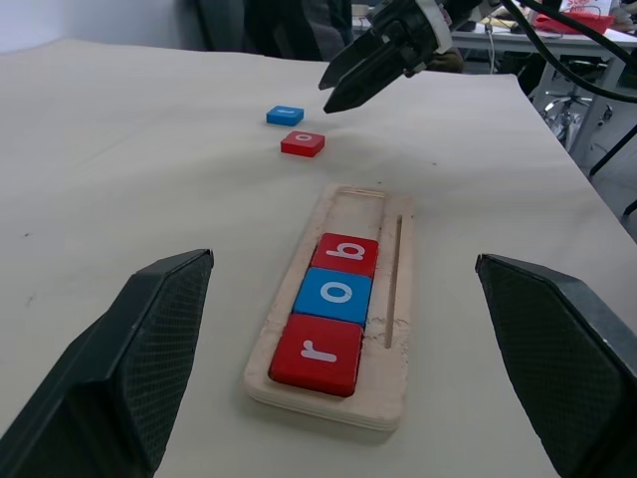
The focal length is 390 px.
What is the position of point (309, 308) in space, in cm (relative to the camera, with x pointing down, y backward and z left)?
(3.0, -17.4, 0.4)

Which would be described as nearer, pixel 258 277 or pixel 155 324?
pixel 155 324

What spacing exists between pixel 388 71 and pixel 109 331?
0.975 ft

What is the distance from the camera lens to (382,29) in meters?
0.29

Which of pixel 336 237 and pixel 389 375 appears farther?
pixel 336 237

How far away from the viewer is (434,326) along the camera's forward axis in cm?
18.2

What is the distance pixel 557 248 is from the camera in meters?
0.24

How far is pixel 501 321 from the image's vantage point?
0.09 meters

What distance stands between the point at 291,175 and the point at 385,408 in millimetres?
207

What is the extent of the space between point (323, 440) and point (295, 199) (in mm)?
170

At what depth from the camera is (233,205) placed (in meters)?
0.26

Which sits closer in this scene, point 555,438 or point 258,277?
point 555,438

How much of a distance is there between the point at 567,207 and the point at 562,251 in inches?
2.68

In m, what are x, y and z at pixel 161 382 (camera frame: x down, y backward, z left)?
(0.025, -0.069, 0.028)

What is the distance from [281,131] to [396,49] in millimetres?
140

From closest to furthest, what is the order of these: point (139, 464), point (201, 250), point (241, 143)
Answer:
point (139, 464) → point (201, 250) → point (241, 143)

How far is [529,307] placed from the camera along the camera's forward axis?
80 millimetres

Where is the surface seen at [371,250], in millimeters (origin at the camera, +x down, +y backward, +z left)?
(5, -210, -28)

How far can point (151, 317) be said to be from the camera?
66mm

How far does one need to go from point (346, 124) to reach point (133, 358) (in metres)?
0.38

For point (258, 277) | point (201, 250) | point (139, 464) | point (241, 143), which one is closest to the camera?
point (139, 464)

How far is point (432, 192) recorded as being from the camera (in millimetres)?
294

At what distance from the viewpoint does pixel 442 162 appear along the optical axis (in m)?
0.34
